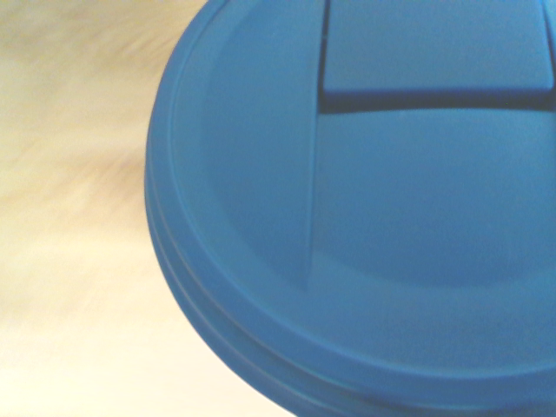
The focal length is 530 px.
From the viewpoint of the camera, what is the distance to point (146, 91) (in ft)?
1.15

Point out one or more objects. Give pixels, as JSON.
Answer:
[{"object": "blue lid", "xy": [365, 218]}]
